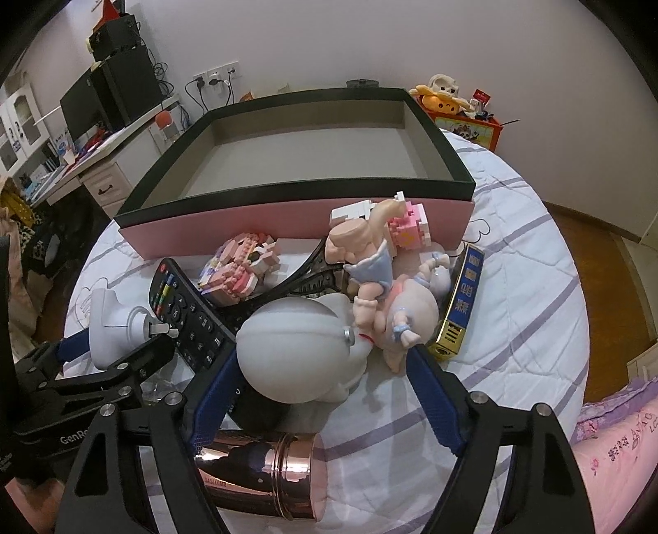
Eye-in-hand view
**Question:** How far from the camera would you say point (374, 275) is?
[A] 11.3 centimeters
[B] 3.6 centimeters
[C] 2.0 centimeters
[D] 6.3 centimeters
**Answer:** [A] 11.3 centimeters

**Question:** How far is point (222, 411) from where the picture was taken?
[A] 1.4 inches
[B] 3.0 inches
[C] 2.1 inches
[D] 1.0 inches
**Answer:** [B] 3.0 inches

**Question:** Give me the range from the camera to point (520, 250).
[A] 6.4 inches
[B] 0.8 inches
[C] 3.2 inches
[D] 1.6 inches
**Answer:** [A] 6.4 inches

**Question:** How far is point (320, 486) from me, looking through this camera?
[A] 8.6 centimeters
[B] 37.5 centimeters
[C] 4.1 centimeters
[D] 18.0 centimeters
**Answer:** [A] 8.6 centimeters

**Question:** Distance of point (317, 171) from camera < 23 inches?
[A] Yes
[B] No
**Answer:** [A] Yes

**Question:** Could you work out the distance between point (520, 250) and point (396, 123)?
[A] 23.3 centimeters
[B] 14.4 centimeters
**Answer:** [A] 23.3 centimeters

